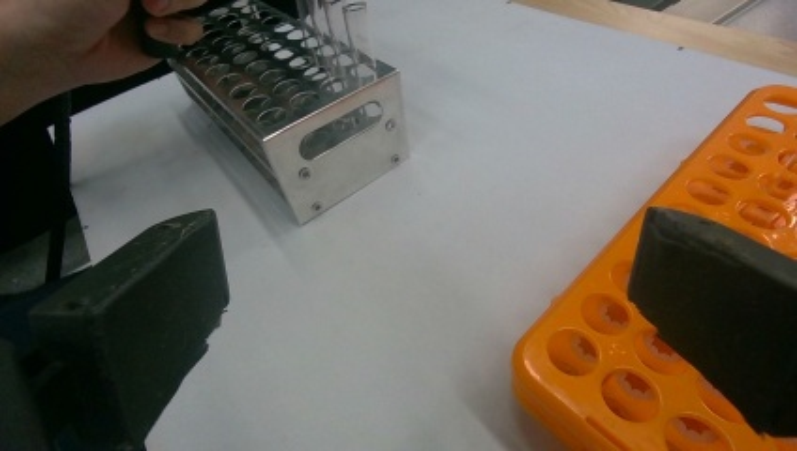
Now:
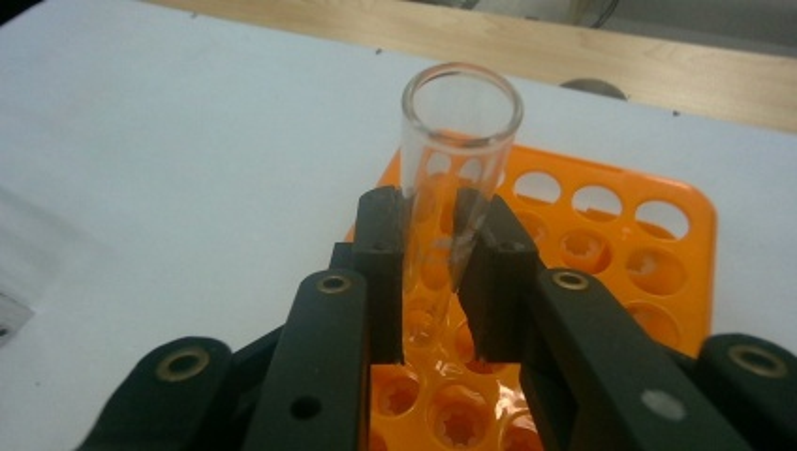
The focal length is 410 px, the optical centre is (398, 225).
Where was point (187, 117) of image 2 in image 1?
[510, 66]
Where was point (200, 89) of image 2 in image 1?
[519, 50]
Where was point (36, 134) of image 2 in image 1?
[395, 57]
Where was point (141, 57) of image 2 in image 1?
[468, 23]
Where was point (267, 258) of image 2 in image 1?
[586, 162]
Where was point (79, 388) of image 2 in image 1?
[448, 203]
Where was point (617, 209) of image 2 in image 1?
out of view
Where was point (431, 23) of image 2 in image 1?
[721, 40]
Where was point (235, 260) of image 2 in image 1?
[560, 158]
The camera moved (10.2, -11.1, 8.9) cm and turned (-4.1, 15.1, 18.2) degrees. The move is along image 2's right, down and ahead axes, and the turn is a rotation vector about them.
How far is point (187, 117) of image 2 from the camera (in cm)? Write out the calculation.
Same point in image 1: (510, 66)
Lens distortion: small
With the camera's turn undone = (510, 66) rotated by (4.1, -15.1, -18.2) degrees = (343, 25)
Shift in x = 343 - 187 = 156 px
Pixels from centre = 343 - 398 = -55 px
Depth = (focal length * move right - pixels from centre * move ahead) / shift = (410 * 10.2 - (-55) * 8.9) / 156 = (4182 - (-489.5)) / 156 = 4671.5 / 156 = 29.9 cm
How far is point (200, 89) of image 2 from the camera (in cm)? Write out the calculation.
Same point in image 1: (519, 50)
Lens distortion: small
With the camera's turn undone = (519, 50) rotated by (4.1, -15.1, -18.2) degrees = (346, 7)
Shift in x = 346 - 200 = 146 px
Pixels from centre = 346 - 398 = -52 px
Depth = (focal length * move right - pixels from centre * move ahead) / shift = (410 * 10.2 - (-52) * 8.9) / 146 = (4182 - (-462.8)) / 146 = 4644.8 / 146 = 31.8 cm
